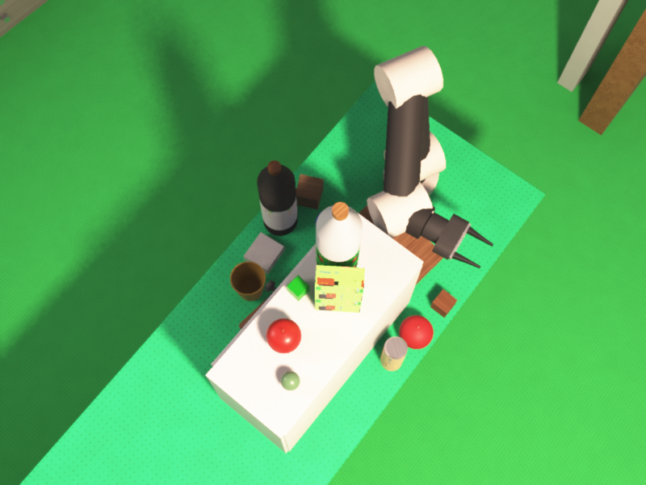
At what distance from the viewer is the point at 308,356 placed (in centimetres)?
169.1

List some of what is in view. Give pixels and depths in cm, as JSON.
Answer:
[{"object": "cup", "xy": [248, 280], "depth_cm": 203.5}, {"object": "bottle", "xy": [278, 199], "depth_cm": 186.6}]

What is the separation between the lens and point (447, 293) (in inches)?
78.18

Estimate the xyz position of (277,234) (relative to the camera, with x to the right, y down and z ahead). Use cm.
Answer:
(-11.5, -2.1, 207.0)

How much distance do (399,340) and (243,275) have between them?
16.68 inches

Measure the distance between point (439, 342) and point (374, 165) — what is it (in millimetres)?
732

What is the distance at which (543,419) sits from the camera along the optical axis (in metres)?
2.527

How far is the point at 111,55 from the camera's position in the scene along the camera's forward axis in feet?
9.779

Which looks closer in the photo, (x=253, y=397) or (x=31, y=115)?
(x=253, y=397)

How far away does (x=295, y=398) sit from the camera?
166.0 cm

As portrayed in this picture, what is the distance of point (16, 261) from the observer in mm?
2700

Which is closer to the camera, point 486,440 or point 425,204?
point 425,204

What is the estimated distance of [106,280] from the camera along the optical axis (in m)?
2.678

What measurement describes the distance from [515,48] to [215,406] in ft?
5.926

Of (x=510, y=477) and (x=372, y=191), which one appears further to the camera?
(x=510, y=477)

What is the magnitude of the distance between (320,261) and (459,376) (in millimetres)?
1087

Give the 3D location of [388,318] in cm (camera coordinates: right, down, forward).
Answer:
(14.9, 17.1, 186.2)

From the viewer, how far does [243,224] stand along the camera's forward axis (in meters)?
2.750
